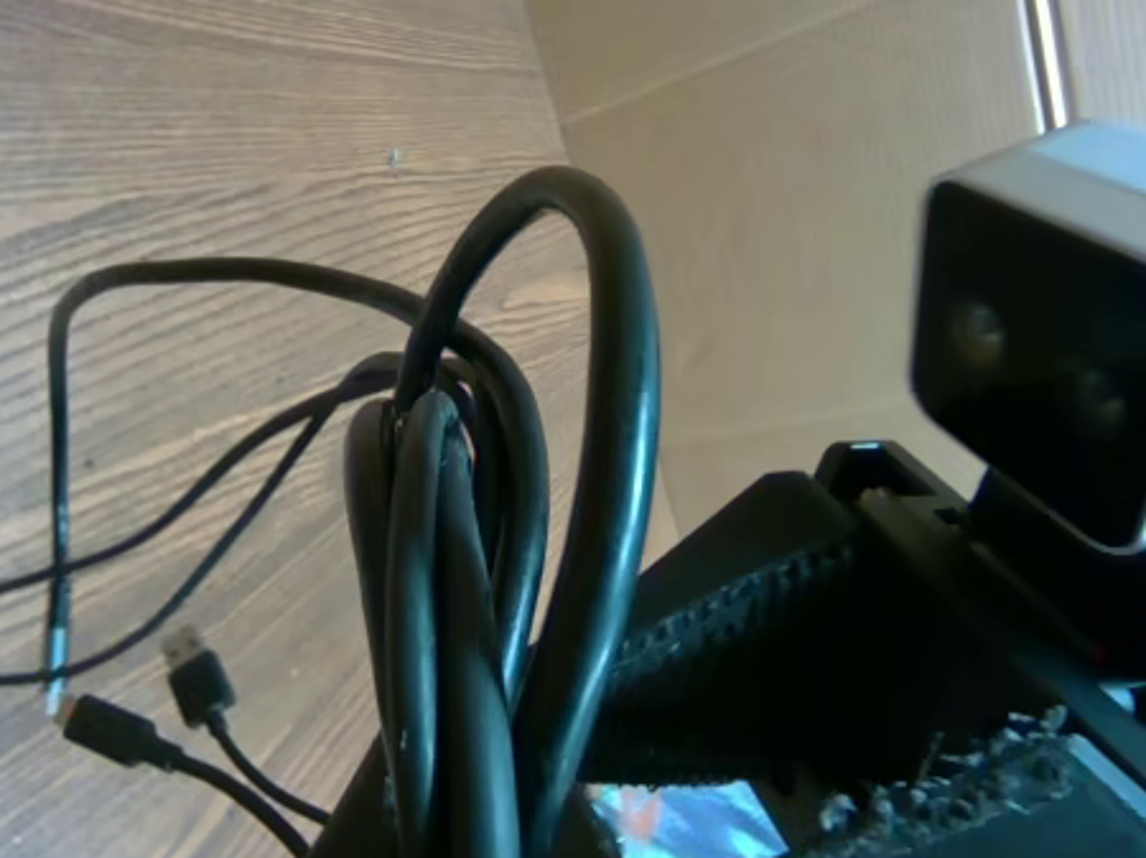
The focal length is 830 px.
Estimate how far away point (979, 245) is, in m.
0.110
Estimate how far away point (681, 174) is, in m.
0.867
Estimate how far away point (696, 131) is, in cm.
84.4
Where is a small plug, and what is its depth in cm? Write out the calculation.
Position in the image: (205, 696)
Opposite edges: (178, 629), (215, 723)
Apparent size = √((215 - 178)² + (723 - 629)²) = 101 px
True size ≈ 4.9 cm
Distance = focal length · true size / apparent size = 830 · 4.9 / 101 = 40.3 cm
